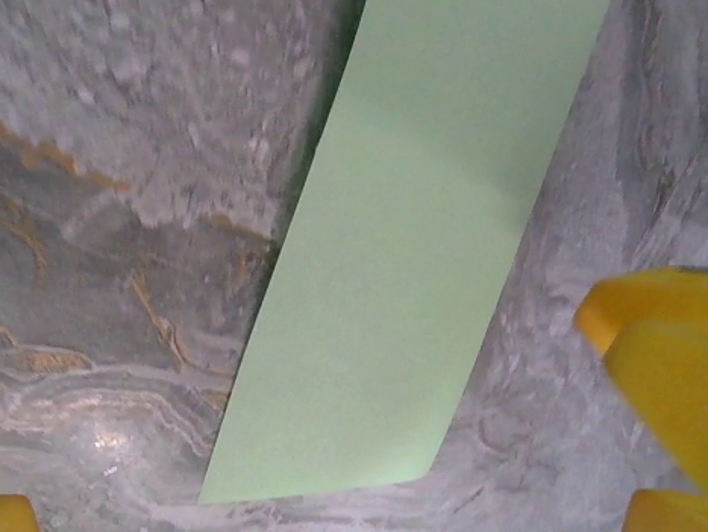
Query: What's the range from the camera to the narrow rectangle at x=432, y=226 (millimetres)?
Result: 175 mm
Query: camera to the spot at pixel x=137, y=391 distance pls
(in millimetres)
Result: 125 mm
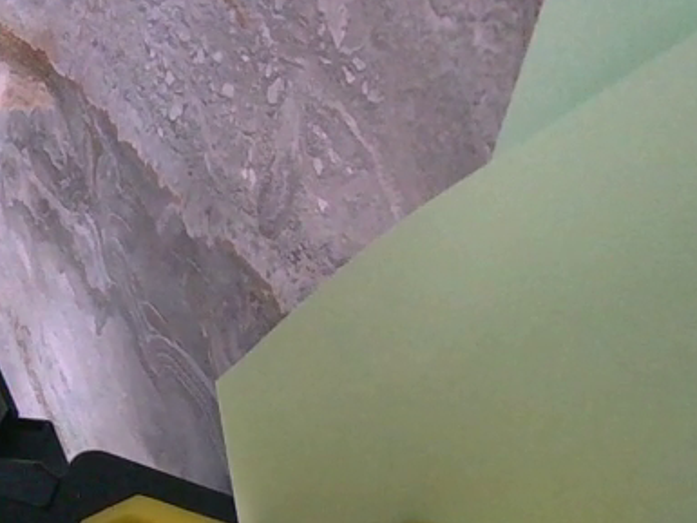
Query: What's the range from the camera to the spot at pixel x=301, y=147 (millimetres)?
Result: 131 mm
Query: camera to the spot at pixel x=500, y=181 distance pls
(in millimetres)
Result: 83 mm
